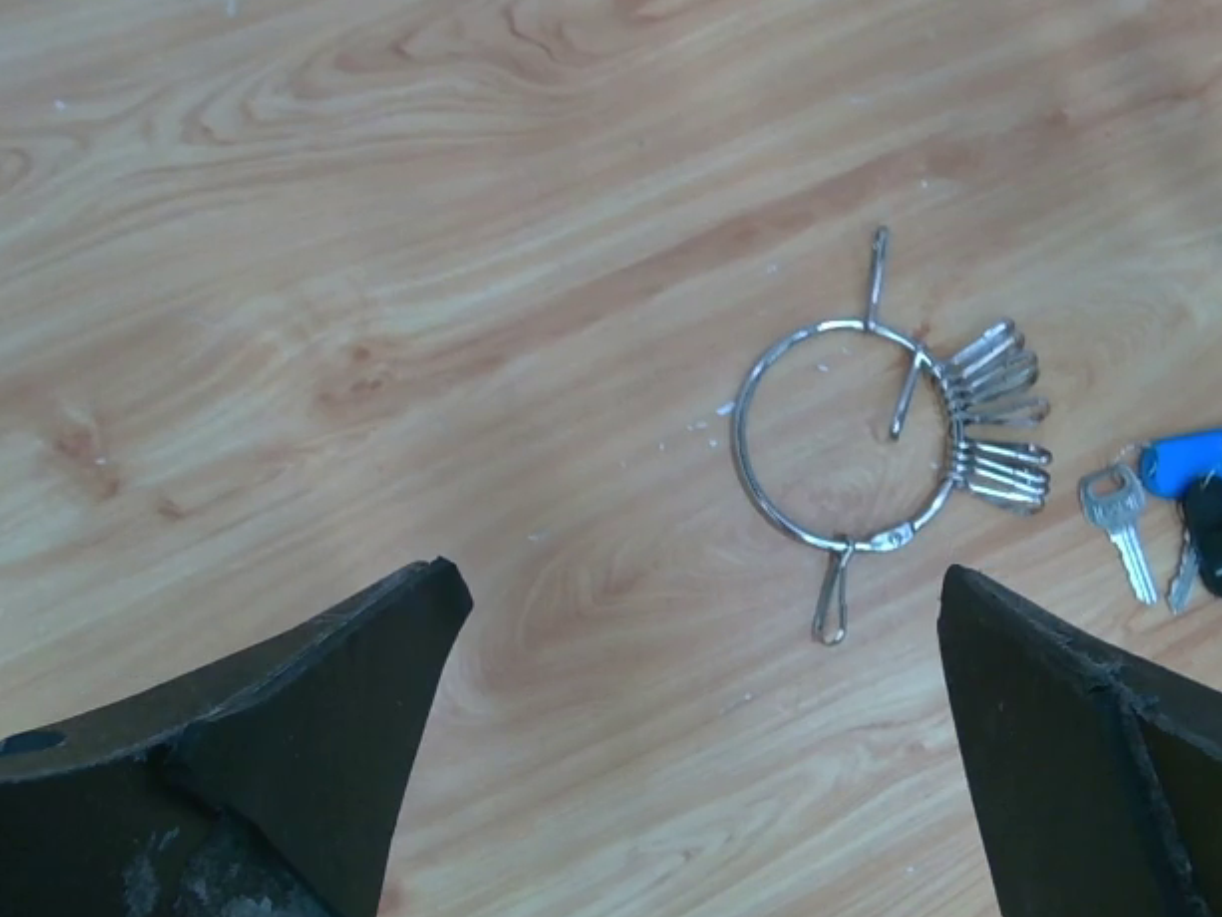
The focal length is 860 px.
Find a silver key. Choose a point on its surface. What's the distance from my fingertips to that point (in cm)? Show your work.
Where the fingertips would meet: pixel (689, 582), depth ≈ 14.9 cm
Silver key: pixel (1113, 493), depth ≈ 32.1 cm
Forward = object depth − fingertip depth = 32.1 − 14.9 = 17.2 cm
Right of the fingertips ≈ 15.7 cm
Down from the fingertips ≈ -1.3 cm
Straight-line distance = √(forward² + right² + down²) = √(17.2² + 15.7² + (-1.3)²) = 23.3 cm
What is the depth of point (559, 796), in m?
0.284
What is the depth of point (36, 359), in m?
0.274
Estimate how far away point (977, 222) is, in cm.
32.5
